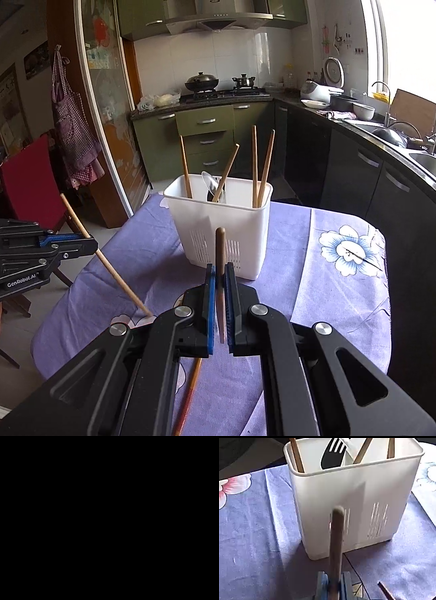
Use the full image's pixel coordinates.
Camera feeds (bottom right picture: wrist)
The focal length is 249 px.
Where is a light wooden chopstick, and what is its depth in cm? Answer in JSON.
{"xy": [335, 554], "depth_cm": 11.3}
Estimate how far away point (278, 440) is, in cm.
173.1
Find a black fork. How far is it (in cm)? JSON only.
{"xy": [333, 452], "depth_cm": 28.2}
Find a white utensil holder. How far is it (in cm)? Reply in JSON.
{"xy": [354, 494], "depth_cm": 26.3}
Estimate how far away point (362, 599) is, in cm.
10.0
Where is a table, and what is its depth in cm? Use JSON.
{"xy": [221, 562], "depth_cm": 34.2}
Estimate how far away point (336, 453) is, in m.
0.284
